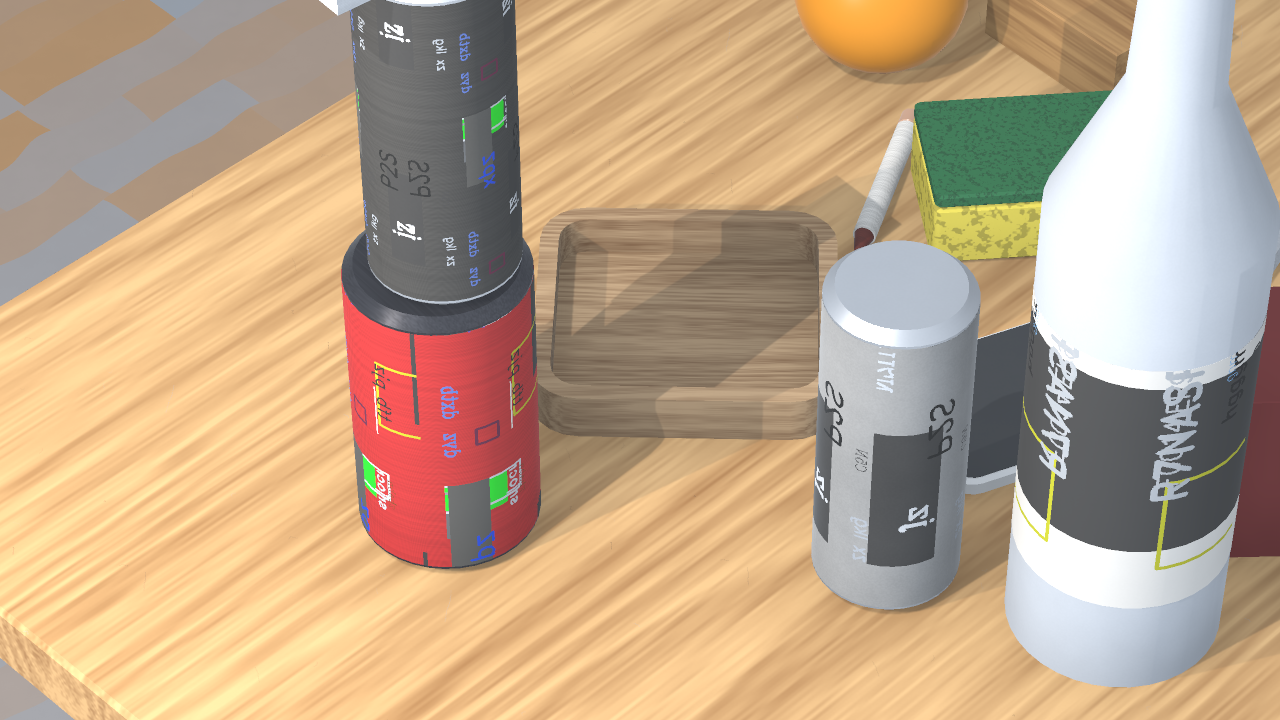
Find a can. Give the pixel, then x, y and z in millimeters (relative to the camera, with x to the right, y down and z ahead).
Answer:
[893, 422], at (85, 21, 1234)

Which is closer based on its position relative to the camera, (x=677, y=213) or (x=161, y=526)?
(x=161, y=526)

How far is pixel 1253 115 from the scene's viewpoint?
150.4cm

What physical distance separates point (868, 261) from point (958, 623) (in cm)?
14.5

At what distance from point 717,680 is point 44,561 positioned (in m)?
0.248

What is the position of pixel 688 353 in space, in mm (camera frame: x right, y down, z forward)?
(18, -2, 1396)

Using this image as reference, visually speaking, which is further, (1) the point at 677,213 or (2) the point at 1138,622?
(1) the point at 677,213

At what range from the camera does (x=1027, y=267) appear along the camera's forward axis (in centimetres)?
143.6

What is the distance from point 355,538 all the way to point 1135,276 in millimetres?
327

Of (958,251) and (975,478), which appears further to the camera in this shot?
(958,251)

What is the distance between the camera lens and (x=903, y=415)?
1232mm

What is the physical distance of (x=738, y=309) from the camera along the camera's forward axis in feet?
4.639

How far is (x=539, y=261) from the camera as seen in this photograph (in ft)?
4.626

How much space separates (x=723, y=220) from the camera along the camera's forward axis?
1427mm

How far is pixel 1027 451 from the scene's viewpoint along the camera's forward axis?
123.6 cm

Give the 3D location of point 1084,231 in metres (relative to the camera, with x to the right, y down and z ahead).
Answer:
(0.140, -0.040, 1.155)

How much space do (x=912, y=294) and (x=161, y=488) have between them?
30.2 cm

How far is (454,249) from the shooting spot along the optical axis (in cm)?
121.7
